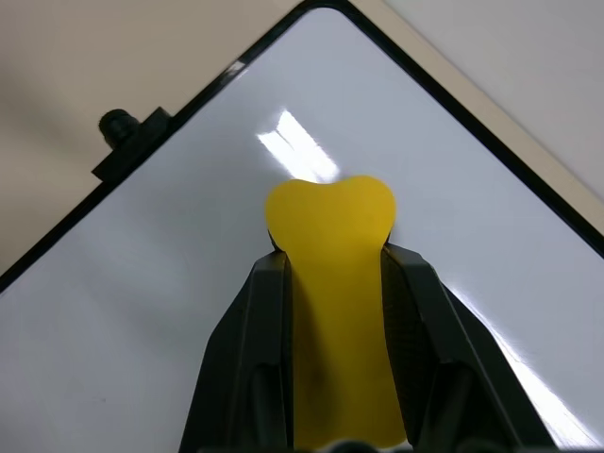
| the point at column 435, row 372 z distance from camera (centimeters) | 6.2 |
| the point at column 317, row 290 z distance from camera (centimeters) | 9.3 |
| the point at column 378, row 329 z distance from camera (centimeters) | 9.1 |
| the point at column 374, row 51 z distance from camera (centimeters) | 11.4 |
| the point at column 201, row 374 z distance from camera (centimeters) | 6.2 |
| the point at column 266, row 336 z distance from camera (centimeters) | 6.6 |
